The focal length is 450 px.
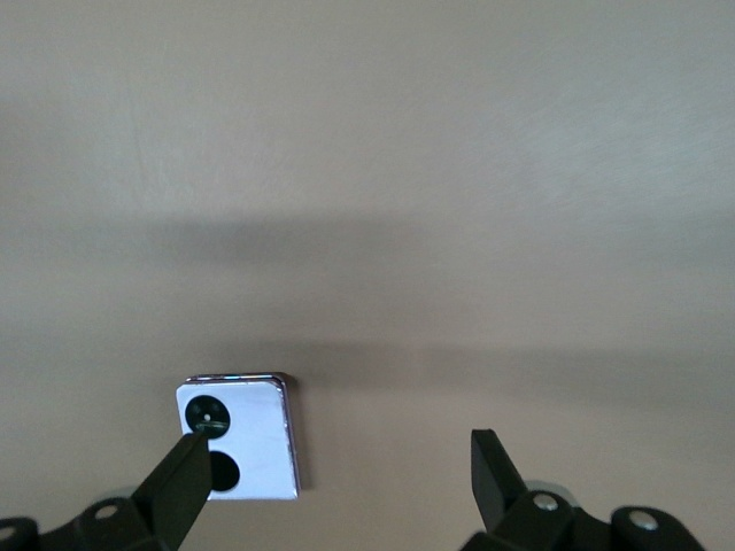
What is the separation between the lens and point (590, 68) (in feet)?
0.783

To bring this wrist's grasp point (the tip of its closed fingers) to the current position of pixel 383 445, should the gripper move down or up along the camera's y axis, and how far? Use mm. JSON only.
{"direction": "down", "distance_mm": 53}

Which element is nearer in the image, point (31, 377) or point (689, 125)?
point (689, 125)

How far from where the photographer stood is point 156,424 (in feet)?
1.040

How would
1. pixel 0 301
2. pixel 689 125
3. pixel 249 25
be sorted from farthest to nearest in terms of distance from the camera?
1. pixel 0 301
2. pixel 249 25
3. pixel 689 125

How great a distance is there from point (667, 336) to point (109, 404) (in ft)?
1.224

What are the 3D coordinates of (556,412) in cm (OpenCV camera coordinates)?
(11.6, 8.4, 27.5)

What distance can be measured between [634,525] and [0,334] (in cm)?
40.0

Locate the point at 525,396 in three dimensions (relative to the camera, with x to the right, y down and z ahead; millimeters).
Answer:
(96, 74, 276)

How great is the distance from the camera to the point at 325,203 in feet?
0.895

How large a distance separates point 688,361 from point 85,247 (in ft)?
1.276

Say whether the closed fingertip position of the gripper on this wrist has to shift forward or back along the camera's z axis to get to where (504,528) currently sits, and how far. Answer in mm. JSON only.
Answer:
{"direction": "back", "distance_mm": 70}

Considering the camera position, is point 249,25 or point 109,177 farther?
point 109,177

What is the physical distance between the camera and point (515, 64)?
9.60 inches

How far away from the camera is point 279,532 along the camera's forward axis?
12.61 inches

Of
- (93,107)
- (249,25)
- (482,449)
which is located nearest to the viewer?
(482,449)

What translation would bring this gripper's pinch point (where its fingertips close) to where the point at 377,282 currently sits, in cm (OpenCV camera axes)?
(1.5, -5.6, 11.3)

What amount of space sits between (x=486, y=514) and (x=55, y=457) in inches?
13.78

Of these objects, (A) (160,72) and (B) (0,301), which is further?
(B) (0,301)

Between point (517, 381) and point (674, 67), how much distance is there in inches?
7.64

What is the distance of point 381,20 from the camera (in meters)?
0.250

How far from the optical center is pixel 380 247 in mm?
273

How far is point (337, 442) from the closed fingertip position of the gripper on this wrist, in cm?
14.7

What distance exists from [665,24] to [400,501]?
0.323 metres

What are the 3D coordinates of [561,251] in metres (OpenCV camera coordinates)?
(0.111, -0.015, 0.258)

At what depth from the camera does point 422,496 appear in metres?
0.298

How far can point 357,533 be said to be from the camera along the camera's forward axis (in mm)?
311
